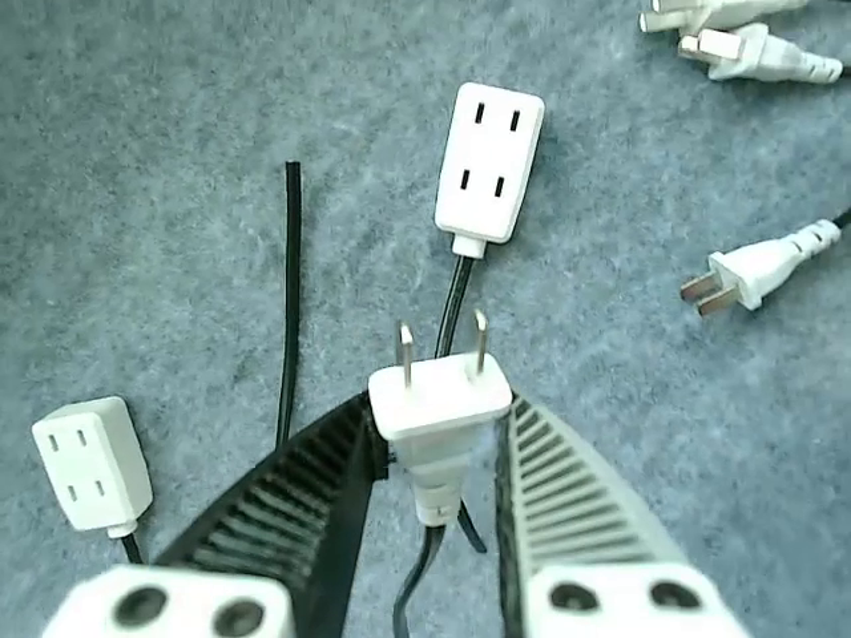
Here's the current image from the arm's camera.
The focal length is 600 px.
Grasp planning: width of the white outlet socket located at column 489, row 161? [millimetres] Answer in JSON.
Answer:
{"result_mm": 29}
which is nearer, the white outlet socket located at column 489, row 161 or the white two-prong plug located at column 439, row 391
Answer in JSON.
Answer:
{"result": "white two-prong plug"}
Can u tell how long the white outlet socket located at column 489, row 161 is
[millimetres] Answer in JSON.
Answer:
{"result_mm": 50}
